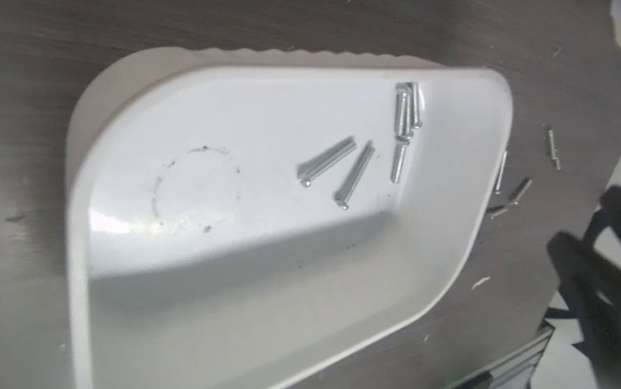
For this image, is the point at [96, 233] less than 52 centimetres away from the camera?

yes

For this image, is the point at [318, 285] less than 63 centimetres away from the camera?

yes

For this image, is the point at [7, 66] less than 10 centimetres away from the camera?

no

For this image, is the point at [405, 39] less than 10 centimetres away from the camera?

no

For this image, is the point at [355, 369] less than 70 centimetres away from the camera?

yes

